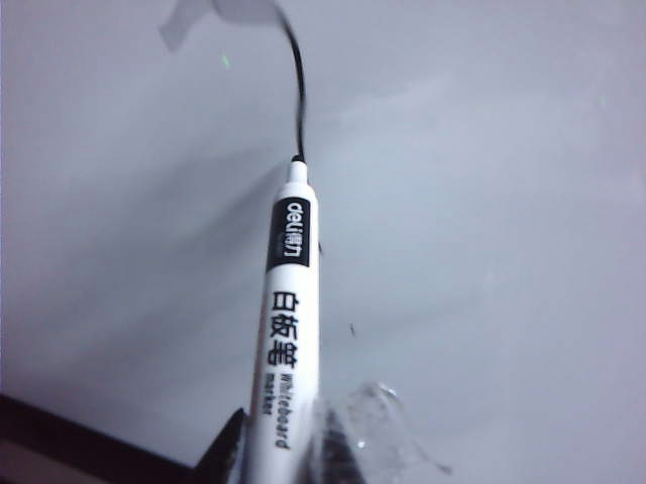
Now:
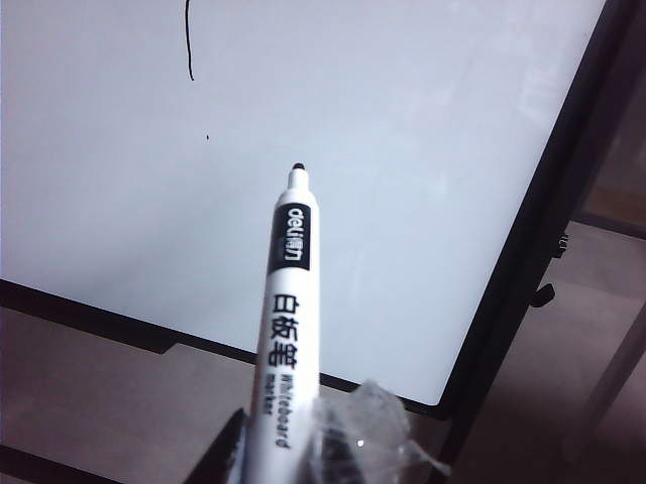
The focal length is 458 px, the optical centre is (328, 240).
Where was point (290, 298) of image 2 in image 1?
moved
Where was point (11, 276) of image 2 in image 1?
[106, 428]
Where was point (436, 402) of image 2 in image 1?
out of view
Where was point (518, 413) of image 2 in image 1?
out of view
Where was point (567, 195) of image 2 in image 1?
out of view
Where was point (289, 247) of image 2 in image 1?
moved
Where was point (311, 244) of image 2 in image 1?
moved
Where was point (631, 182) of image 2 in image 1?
out of view
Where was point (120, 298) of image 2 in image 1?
hidden
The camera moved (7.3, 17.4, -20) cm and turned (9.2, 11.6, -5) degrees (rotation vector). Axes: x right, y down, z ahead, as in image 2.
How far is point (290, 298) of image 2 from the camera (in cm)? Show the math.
Match in image 1: it moved, so can't triangulate
Depth ≈ 11.1 cm
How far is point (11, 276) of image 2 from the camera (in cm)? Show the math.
Match in image 1: (106, 428)
Lens distortion: small
Corrected for the turn = (106, 428) rotated by (-9.2, -11.6, 5) degrees = (-75, 527)
Shift in y = 527 − 276 = 251 px
Pixels from centre = 527 − 240 = 287 px
Depth = (focal length × move down − pixels from centre × move ahead) / shift = (458 × 17.4 − 287 × (-20)) / 251 = (7969.2 − (-5740)) / 251 = 13709.2 / 251 = 54.6 cm
